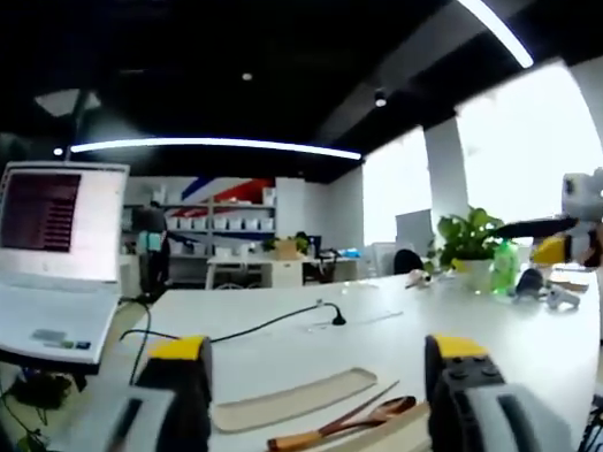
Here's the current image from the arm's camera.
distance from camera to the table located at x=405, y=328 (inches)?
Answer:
Around 19.8 in
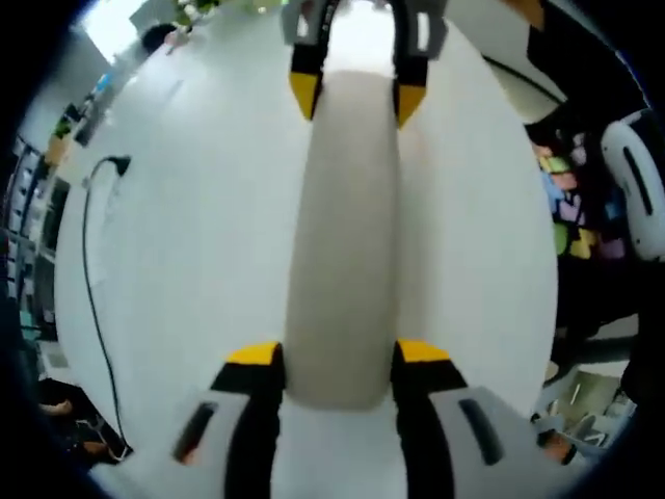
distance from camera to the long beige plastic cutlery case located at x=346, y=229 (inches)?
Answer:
Around 4.1 in
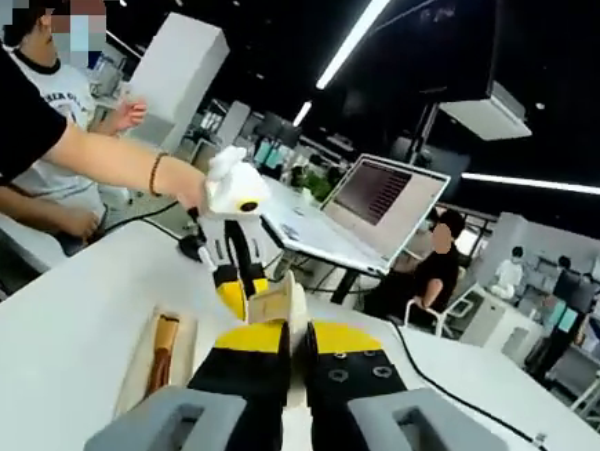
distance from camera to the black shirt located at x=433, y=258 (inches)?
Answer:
Around 74.3 in
